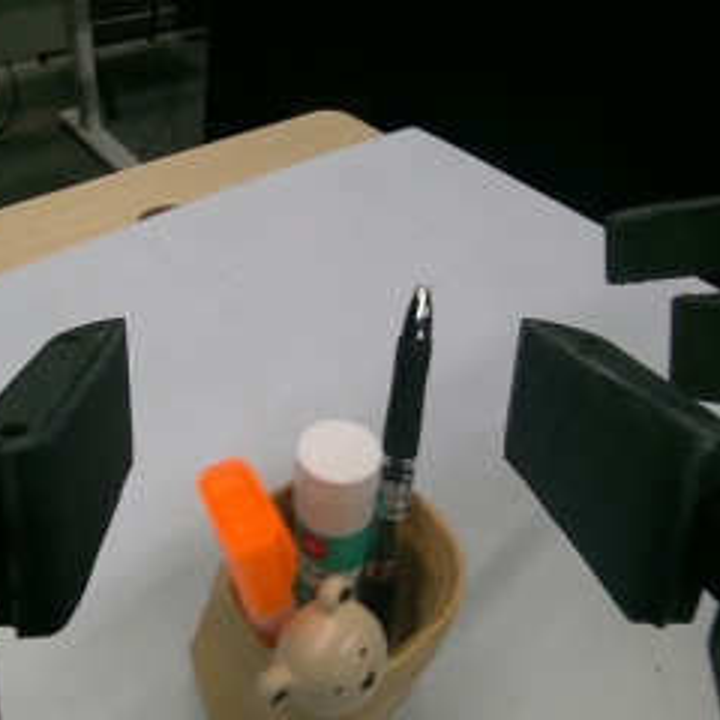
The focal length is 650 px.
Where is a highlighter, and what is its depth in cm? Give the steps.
Pixel: (253, 535)
Edge pixels: (227, 559), (292, 536)
Apparent span = sqrt((292 - 227)^2 + (559 - 536)^2) = 69 px
True span: about 1.6 cm
Depth = focal length * true span / apparent span = 650 * 1.6 / 69 = 15.1 cm
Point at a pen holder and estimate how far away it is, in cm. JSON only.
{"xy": [229, 649], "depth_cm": 19.2}
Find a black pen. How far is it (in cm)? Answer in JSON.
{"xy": [379, 589], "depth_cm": 21.7}
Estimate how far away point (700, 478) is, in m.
0.063
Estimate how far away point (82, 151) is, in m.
1.735
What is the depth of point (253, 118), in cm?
143.1
